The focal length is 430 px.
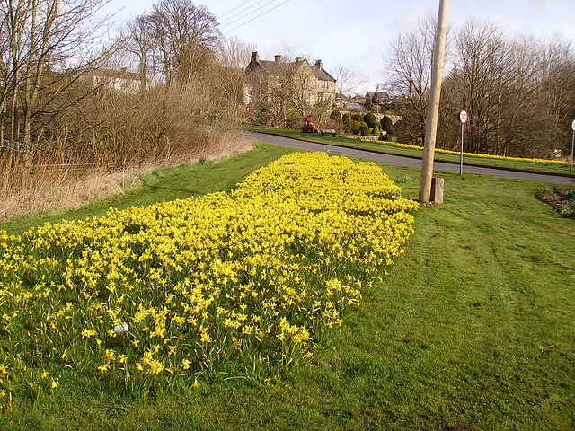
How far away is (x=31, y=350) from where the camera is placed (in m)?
3.49

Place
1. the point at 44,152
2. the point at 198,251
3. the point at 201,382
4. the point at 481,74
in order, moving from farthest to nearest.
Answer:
the point at 481,74 > the point at 44,152 > the point at 198,251 > the point at 201,382

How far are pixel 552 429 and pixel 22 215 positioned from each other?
9378mm

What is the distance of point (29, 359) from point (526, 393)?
150 inches

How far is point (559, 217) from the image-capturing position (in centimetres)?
900

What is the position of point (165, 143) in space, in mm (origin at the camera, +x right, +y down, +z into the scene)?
(-4771, -2834, 16766)

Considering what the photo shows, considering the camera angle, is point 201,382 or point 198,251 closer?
point 201,382

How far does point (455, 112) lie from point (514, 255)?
35.9m

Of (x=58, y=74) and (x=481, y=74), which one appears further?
(x=481, y=74)

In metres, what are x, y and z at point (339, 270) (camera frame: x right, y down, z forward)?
(0.66, 0.70, 5.45)

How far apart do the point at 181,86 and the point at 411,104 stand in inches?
1137

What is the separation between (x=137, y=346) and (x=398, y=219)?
5.47 meters

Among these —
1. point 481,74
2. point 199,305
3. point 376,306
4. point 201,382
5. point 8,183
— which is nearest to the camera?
point 201,382

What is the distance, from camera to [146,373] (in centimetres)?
305

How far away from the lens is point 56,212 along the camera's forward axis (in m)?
9.30

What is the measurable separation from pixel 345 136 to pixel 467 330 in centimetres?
3322

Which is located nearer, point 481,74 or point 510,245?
point 510,245

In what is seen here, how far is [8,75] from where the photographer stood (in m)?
9.64

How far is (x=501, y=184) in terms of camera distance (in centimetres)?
1343

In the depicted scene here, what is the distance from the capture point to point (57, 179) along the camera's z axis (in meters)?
10.6

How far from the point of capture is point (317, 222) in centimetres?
722

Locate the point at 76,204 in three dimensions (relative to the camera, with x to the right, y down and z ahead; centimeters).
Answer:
(-492, -26, 1000)

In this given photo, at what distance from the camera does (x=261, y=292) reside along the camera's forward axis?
4.55 m
